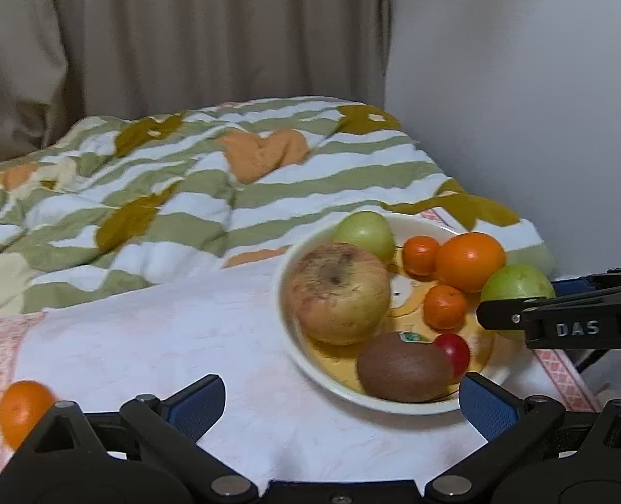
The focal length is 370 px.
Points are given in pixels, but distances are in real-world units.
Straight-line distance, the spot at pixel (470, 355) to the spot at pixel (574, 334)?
I'd say 11.6 cm.
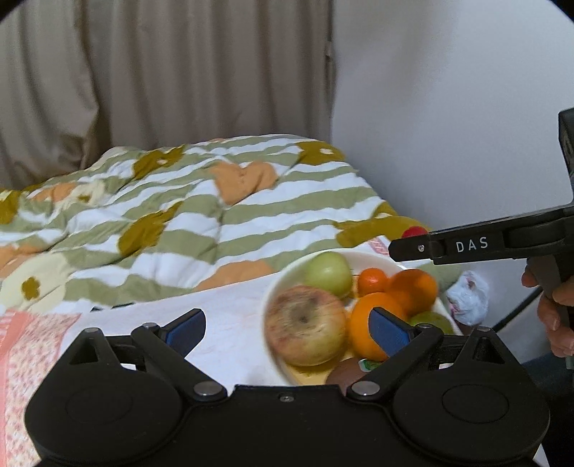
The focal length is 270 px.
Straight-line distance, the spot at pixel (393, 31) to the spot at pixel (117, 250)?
I'd say 110.2 cm.
